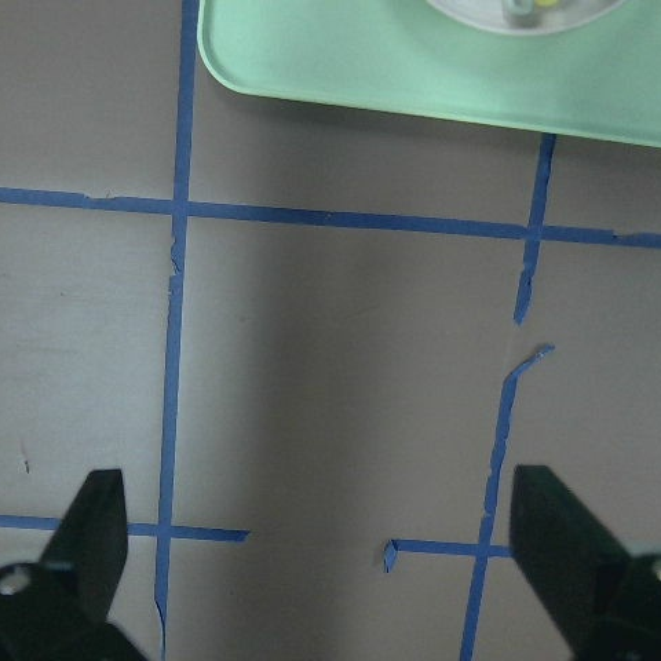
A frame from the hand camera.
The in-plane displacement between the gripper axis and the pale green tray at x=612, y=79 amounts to 7.8 inches to the right and 5.6 inches up.
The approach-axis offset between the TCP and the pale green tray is 11.3 inches.
